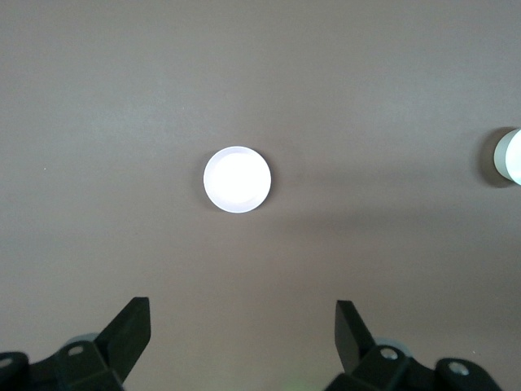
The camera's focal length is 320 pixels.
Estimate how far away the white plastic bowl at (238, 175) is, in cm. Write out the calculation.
Actual size ≈ 12.2 cm
Edge pixels: (237, 146), (237, 213)
Apparent size = 213 − 146 = 67 px
Distance = focal length × actual size ÷ apparent size = 320 × 12.2 ÷ 67 = 58.3 cm
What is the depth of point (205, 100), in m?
0.576
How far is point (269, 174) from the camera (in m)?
0.574
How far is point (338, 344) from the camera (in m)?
0.143
